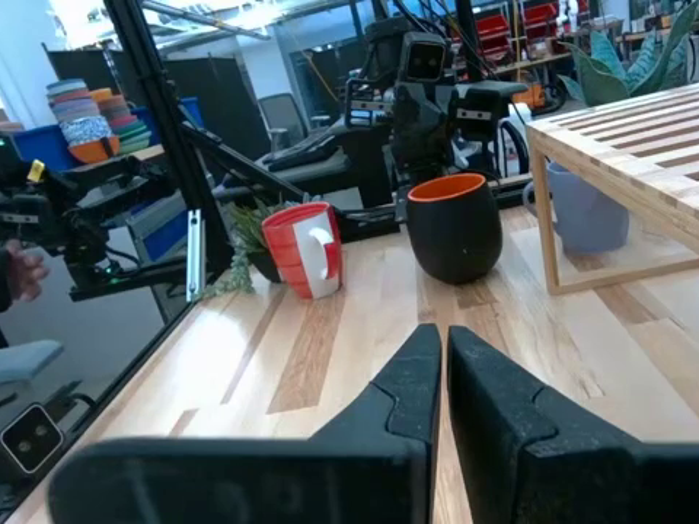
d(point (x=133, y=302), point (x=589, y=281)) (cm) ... 249
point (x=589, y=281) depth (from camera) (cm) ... 46
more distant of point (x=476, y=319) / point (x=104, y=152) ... point (x=104, y=152)
